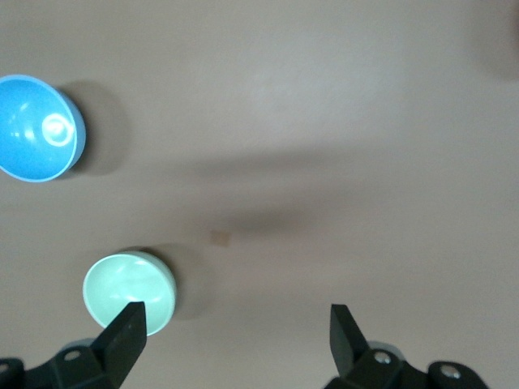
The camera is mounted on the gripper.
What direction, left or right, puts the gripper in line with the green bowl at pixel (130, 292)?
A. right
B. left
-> B
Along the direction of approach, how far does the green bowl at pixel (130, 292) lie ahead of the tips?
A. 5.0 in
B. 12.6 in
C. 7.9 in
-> B
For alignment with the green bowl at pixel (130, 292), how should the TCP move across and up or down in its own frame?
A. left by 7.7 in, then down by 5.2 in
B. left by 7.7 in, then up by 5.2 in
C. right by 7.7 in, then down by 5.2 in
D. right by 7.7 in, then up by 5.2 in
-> A
